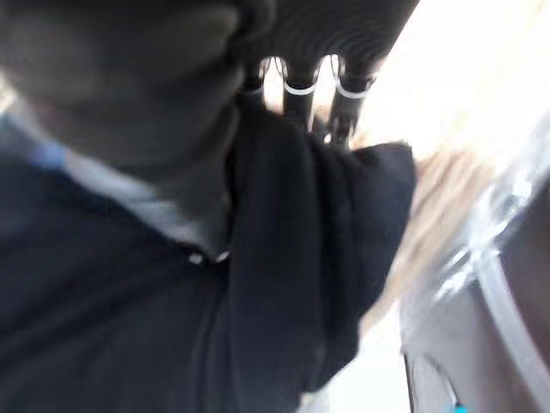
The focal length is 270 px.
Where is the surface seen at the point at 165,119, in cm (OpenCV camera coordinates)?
(-1.9, -2.0, 5.4)

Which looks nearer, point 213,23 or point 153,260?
point 213,23

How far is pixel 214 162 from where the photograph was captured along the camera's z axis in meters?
0.068

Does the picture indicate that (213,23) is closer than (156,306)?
Yes

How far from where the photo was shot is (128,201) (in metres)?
0.074

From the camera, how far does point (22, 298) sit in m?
0.070

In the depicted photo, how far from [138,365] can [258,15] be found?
9.1 cm

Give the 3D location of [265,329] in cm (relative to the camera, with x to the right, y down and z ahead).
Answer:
(0.1, 3.1, 7.6)

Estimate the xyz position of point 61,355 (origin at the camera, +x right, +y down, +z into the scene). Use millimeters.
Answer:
(-53, 36, 71)

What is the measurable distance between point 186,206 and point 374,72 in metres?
0.081

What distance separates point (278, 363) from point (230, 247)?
0.115ft

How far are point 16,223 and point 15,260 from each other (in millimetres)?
11

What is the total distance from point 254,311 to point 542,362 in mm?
208

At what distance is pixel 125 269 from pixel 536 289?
240 millimetres

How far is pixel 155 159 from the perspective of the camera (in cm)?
6.0

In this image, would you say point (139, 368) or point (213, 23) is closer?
point (213, 23)

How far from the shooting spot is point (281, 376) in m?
0.075

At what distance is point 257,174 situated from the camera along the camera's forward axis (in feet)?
0.264

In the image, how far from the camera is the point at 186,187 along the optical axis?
68 mm

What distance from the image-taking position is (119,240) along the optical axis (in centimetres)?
8.2

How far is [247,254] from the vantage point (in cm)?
7.9
